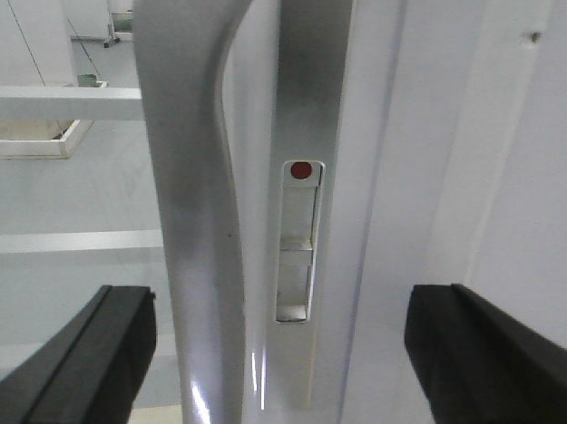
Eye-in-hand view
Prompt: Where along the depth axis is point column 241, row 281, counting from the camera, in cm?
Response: Approximately 20.9 centimeters.

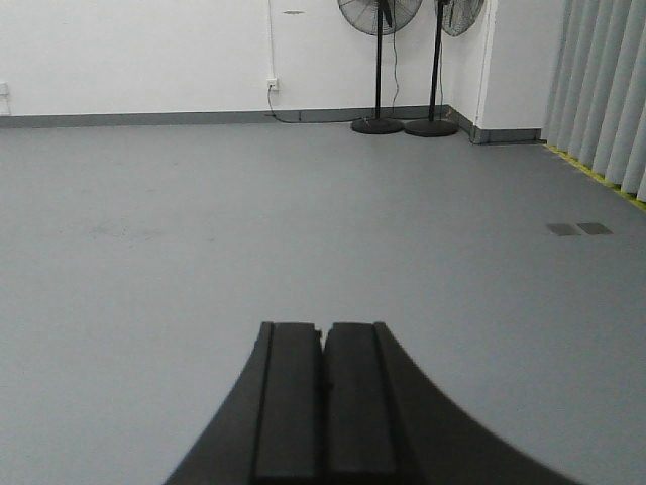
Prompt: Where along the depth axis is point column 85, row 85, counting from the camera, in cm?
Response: Approximately 375.4 centimeters.

